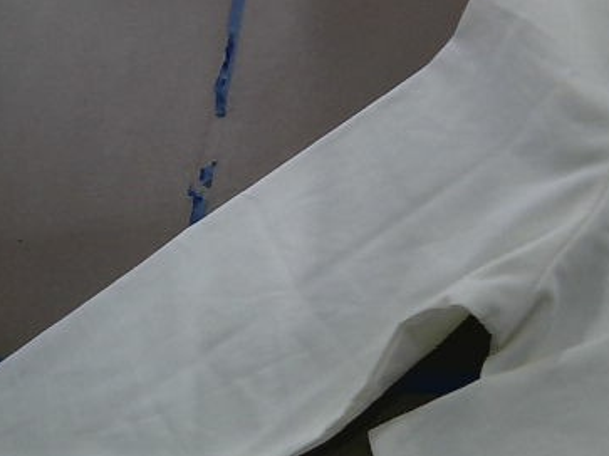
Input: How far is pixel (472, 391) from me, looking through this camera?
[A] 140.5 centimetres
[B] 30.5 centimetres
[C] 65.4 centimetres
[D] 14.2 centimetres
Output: [B]
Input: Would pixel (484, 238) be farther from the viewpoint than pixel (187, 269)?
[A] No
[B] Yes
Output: [A]
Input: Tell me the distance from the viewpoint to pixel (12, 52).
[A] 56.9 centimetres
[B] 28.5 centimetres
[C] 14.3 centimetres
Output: [A]
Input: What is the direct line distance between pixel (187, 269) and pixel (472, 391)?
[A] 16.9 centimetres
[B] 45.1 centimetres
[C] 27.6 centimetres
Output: [A]
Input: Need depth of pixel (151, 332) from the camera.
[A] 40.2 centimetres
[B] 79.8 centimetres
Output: [A]
